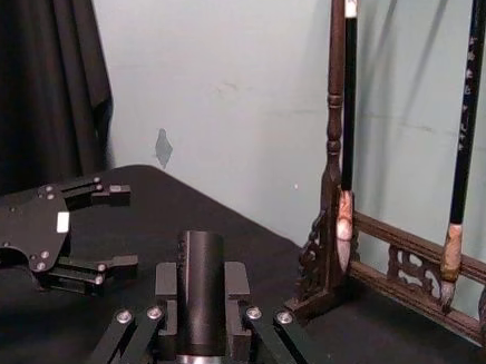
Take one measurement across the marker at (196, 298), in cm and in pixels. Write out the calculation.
True size: about 1.5 cm
Endpoints: (177, 298), (224, 298)
Size in the image = 224 - 177 = 47 px
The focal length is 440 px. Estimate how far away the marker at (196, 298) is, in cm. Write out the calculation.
Depth = focal length * true size / size in the image = 440 * 1.5 / 47 = 14.0 cm
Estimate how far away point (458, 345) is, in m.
0.359
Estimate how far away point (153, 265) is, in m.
0.513
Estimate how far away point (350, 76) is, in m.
0.322
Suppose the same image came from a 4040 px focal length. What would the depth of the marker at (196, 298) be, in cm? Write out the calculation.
Depth = focal length * true size / size in the image = 4040 * 1.5 / 47 = 128.9 cm
